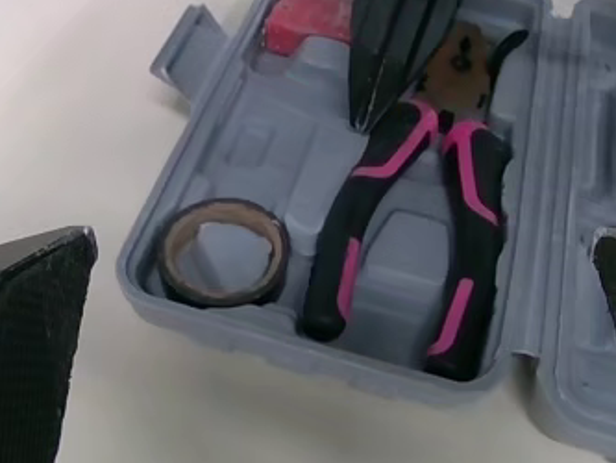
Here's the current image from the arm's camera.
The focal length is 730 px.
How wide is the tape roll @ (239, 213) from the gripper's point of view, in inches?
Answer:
Approx. 1.6 inches
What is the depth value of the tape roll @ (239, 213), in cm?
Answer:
Approx. 24.4 centimetres
